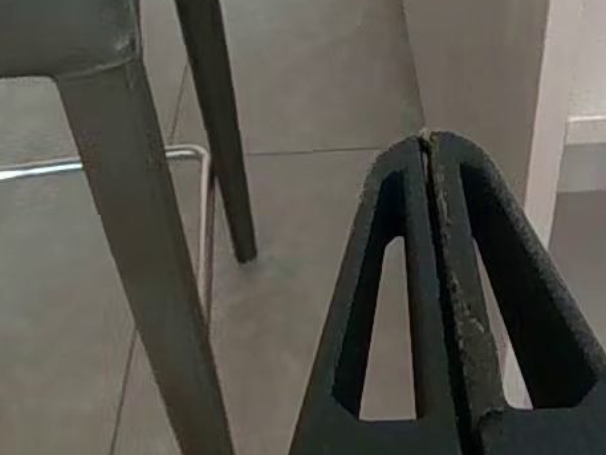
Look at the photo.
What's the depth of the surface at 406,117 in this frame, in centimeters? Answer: 124.3 cm.
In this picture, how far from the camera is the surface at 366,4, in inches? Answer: It's roughly 58.9 in from the lens.
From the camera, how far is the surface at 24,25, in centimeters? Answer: It's 39.3 cm away.
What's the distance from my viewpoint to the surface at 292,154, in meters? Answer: I'd say 1.208 m.
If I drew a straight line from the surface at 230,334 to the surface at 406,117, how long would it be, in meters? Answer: 0.449 m or so.
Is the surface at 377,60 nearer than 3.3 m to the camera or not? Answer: yes
